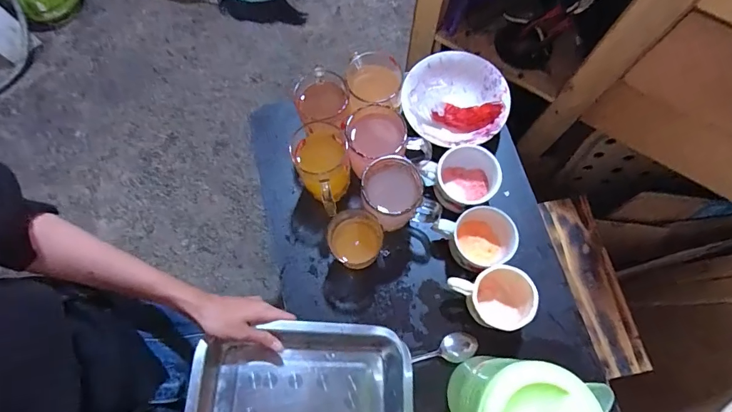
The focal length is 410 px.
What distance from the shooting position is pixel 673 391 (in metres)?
0.767

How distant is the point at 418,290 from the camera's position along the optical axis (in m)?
0.579

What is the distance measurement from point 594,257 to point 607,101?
0.857ft

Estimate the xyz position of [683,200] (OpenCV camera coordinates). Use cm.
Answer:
(57.8, -1.0, 73.8)

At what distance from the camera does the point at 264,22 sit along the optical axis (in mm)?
1493

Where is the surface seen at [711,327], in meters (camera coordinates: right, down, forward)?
(0.665, 0.233, 0.781)

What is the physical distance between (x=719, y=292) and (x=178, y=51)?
5.634 ft

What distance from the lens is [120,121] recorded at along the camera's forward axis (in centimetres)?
140.6

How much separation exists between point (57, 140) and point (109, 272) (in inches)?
50.86

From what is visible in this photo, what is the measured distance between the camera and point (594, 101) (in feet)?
2.169

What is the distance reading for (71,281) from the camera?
39.7cm

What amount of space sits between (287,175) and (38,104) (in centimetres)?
133.5

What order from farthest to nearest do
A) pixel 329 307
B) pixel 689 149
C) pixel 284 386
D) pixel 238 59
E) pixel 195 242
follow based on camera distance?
pixel 238 59
pixel 195 242
pixel 689 149
pixel 329 307
pixel 284 386

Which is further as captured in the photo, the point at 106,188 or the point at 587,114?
the point at 106,188

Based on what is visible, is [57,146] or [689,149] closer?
[689,149]

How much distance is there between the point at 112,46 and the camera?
55.52 inches

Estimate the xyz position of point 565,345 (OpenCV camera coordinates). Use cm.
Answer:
(27.1, 19.0, 55.0)

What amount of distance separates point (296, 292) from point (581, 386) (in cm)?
36.5

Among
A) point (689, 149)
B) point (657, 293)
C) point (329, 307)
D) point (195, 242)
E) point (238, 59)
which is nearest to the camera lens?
point (329, 307)

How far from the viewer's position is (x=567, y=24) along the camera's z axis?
0.659 metres

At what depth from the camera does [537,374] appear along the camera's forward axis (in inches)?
14.12

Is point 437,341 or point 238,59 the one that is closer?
point 437,341

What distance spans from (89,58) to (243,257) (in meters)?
0.891
